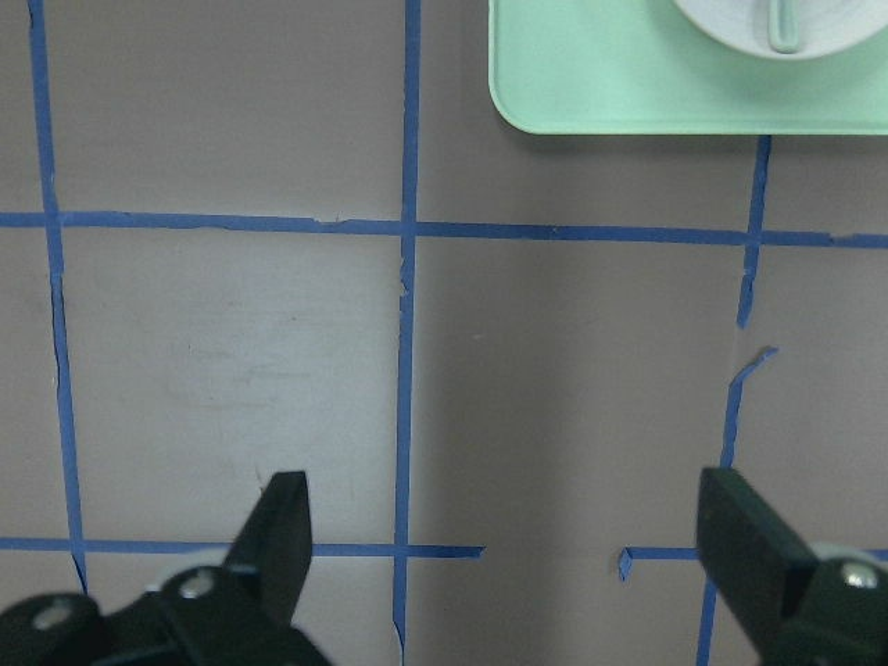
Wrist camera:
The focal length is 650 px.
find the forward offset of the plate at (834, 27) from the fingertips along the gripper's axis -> 29.7 cm
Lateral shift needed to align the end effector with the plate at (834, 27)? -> 22.2 cm right
